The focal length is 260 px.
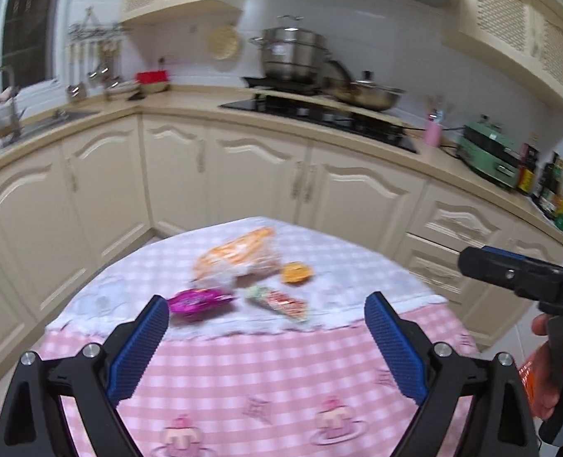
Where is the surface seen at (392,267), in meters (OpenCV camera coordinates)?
(0.185, 0.064, 0.392)

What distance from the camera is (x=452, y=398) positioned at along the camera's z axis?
0.047 meters

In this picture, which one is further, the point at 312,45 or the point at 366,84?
the point at 312,45

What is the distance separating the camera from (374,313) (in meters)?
0.104

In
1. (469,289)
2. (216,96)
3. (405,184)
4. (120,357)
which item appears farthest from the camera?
(216,96)

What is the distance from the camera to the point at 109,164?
0.910 meters

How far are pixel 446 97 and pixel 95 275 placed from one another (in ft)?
6.411

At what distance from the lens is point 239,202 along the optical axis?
103.0 centimetres

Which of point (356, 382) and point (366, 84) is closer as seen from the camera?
point (356, 382)

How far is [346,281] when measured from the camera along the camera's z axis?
355 millimetres

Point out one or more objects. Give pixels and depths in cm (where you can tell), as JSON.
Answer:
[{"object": "black hob", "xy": [322, 114], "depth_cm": 84.3}, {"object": "small orange packet", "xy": [297, 272], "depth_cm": 34.4}, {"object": "green appliance", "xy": [491, 156]}, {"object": "shiny magenta foil wrapper", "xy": [197, 301], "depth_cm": 25.5}, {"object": "tabletop", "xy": [264, 372], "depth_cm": 23.2}, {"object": "red-and-green patterned snack wrapper", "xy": [278, 301], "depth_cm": 29.6}]

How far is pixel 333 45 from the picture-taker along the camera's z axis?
3.401 feet

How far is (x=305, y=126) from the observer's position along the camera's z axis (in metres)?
0.779

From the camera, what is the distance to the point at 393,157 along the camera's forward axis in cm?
71.9

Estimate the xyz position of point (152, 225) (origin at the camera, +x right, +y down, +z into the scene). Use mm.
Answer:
(-736, -17, 1333)

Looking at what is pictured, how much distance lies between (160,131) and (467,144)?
132.6 centimetres

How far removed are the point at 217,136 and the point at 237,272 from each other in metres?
0.750

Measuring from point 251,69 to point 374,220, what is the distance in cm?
107.4
